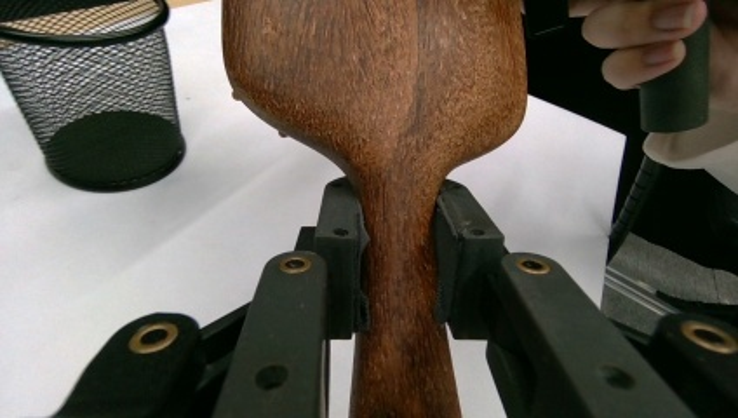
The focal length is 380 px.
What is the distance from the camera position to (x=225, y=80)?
349 millimetres

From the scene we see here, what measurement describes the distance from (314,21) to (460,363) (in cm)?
18.6

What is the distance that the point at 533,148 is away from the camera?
37.9 centimetres

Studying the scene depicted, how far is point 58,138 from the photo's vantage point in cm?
21.3

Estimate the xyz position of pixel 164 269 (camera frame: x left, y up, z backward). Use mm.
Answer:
(113, -33, -208)

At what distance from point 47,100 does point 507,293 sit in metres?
0.242

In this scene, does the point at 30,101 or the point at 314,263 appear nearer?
the point at 314,263

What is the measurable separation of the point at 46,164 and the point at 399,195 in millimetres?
269

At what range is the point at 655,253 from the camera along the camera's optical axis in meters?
1.346

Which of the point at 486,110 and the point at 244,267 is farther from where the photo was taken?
the point at 244,267

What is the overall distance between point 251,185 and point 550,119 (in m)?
0.349

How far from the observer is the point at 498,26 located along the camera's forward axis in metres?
0.086

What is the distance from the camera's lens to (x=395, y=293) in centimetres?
8.0

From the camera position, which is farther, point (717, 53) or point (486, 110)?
point (717, 53)

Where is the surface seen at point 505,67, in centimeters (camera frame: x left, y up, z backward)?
(-3.2, 3.3, -8.8)

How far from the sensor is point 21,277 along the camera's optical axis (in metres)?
0.188

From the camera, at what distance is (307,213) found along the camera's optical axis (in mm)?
258
